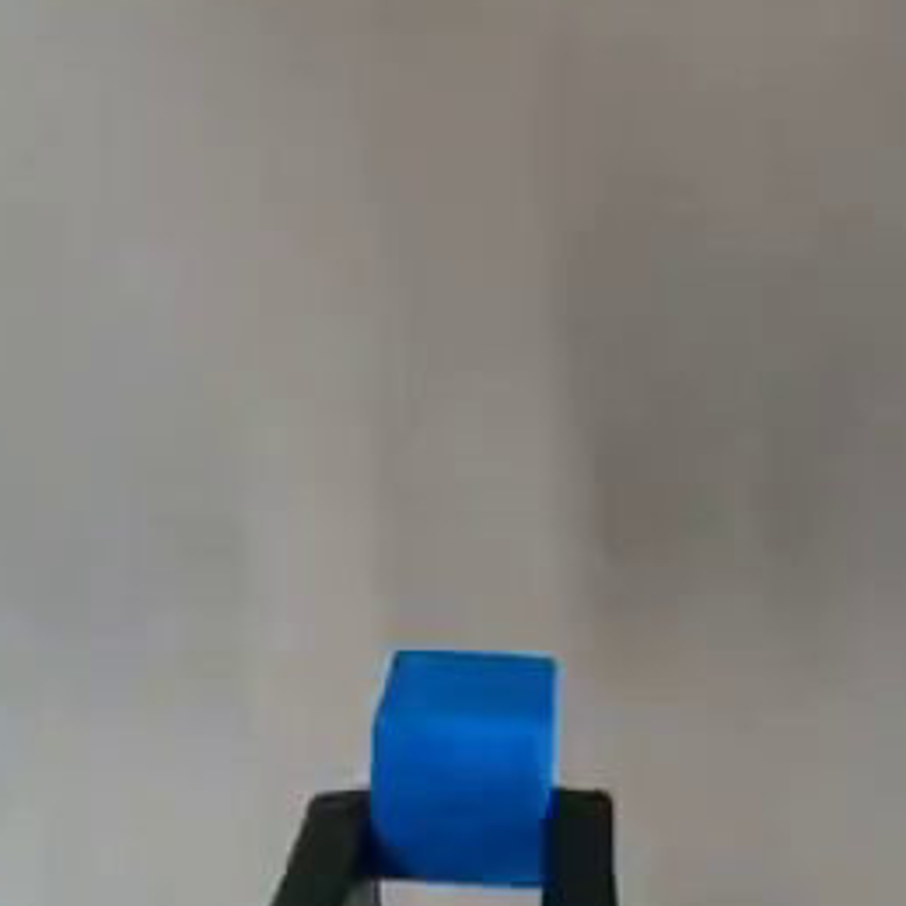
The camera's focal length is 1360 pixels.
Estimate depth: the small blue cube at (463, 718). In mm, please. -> 140 millimetres.
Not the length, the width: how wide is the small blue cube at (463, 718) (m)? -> 0.018 metres.
